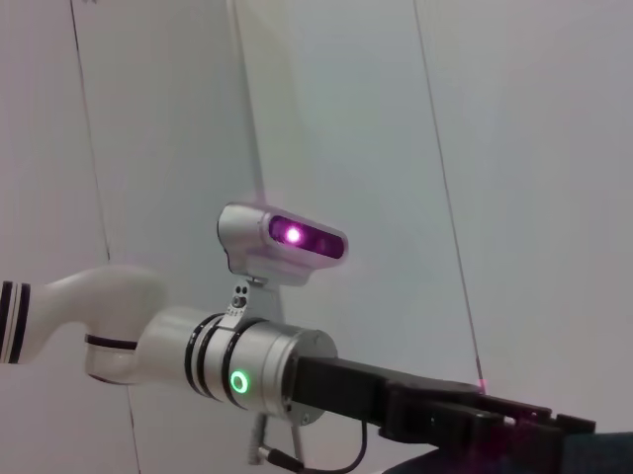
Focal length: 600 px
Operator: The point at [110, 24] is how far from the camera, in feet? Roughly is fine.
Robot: 4
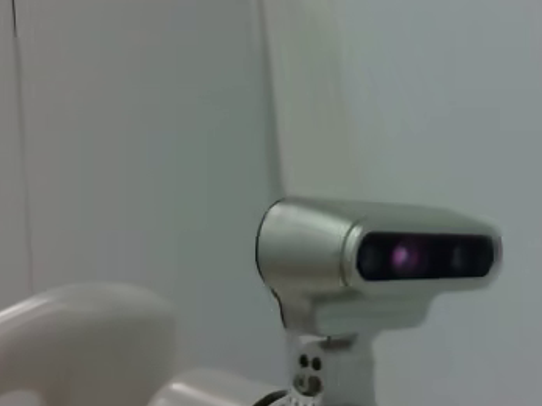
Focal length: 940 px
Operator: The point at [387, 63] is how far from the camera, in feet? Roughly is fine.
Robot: 3
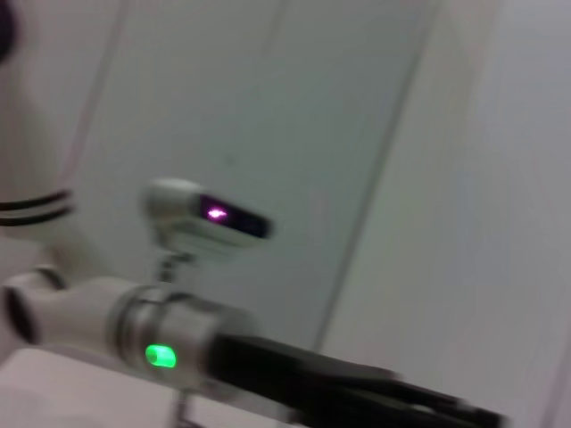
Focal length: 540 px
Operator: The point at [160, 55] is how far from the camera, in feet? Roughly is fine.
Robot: 3
